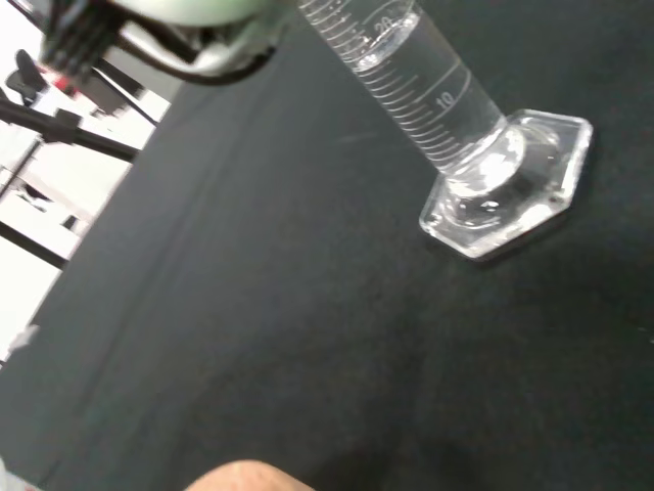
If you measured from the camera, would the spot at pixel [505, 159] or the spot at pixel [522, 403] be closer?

spot at pixel [522, 403]

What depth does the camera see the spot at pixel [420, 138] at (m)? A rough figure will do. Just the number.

0.19

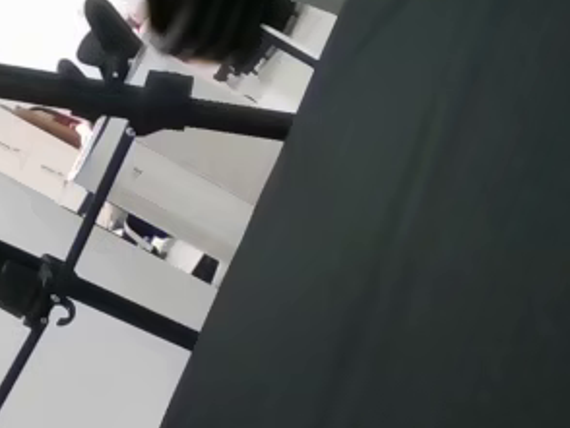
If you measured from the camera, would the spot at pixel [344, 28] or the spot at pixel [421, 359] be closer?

spot at pixel [421, 359]

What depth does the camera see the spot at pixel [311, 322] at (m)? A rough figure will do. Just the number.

0.44

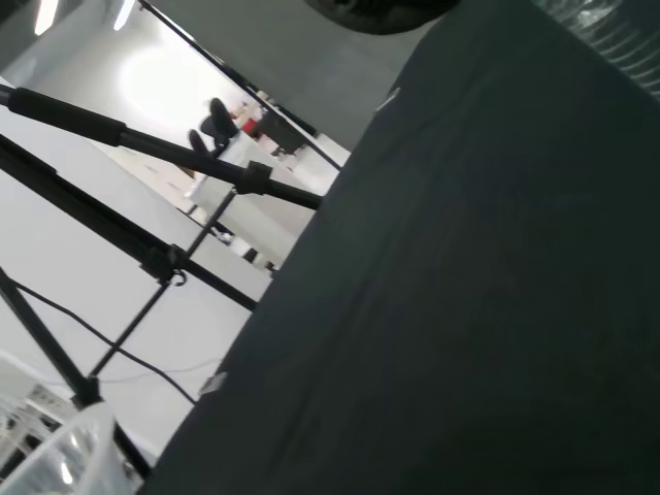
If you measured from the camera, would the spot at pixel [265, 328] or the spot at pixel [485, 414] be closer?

spot at pixel [485, 414]

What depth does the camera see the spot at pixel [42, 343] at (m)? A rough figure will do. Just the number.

0.74

